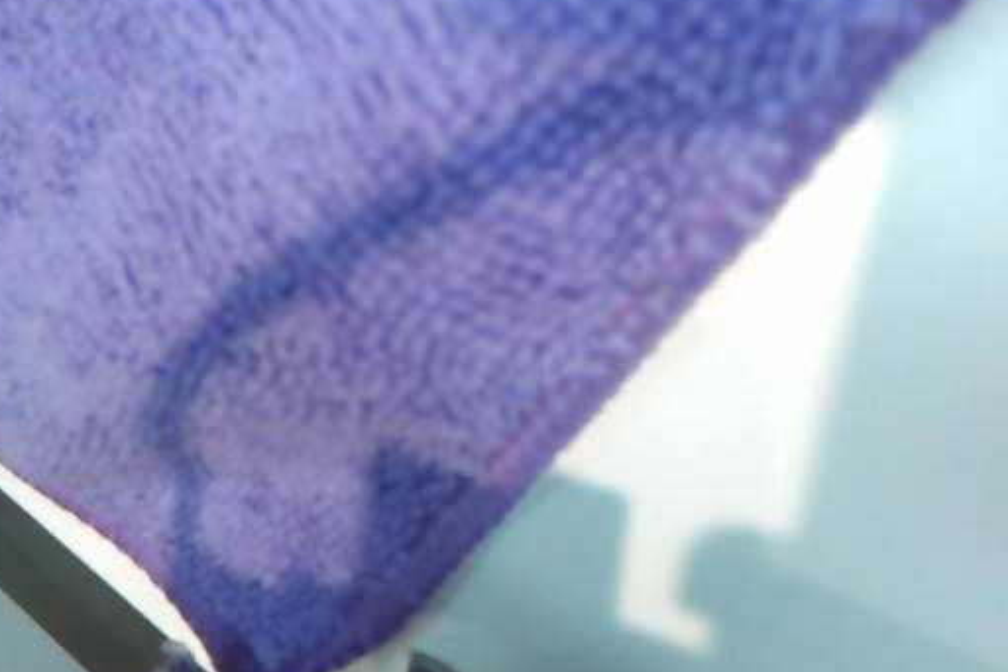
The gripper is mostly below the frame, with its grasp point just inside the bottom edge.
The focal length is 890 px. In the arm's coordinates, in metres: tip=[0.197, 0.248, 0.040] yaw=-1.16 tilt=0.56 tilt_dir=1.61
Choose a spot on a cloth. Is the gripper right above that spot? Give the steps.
Cloth: at (193, 228)
Spot straight below the gripper: (327, 640)
Offset right in the image ≈ -0.015 m
Offset up in the image ≈ 0.046 m
Image right, in the arm's axes = (cos(yaw), sin(yaw)) = (cos(-1.16), sin(-1.16)) = (0.399, -0.917)
Image up, in the arm's axes = (-sin(yaw), cos(yaw)) = (0.917, 0.399)
Move = offset right × image right + offset up × image up = -0.015 × (0.399, -0.917) + 0.046 × (0.917, 0.399) = (0.036, 0.032) m
New position = tip + move = (0.197, 0.248) + (0.036, 0.032) = (0.233, 0.280) m
Length of the move = √(0.036² + 0.032²) = 0.048 m
Lined up (within 0.02 m)? 0.048 ≥ 0.02, so no
